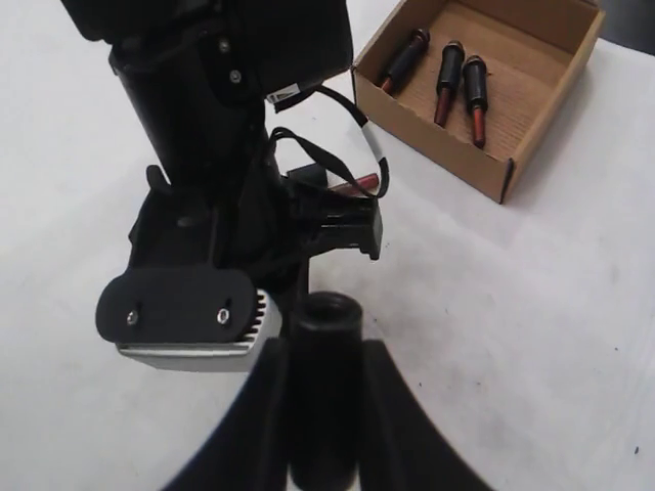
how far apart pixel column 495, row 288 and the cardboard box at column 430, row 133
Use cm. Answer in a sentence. A straight line from pixel column 495, row 288 to the cardboard box at column 430, row 133 would be 11.1 centimeters long.
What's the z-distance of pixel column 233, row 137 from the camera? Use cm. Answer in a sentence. Pixel column 233, row 137 has a depth from the camera of 18.6 centimeters.
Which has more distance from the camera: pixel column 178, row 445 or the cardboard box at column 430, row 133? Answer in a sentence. Comparing pixel column 178, row 445 and the cardboard box at column 430, row 133, the more distant object is the cardboard box at column 430, row 133.
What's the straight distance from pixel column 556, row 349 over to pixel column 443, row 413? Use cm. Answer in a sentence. Measured in 3D, the distance from pixel column 556, row 349 to pixel column 443, row 413 is 7.4 centimeters.
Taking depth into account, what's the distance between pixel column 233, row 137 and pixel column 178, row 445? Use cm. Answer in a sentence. The distance of pixel column 233, row 137 from pixel column 178, row 445 is about 19.4 centimeters.
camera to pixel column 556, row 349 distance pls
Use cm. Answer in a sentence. Pixel column 556, row 349 is at a depth of 28.5 centimeters.
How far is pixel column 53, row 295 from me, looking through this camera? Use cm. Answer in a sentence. The picture puts pixel column 53, row 295 at a depth of 35.7 centimeters.
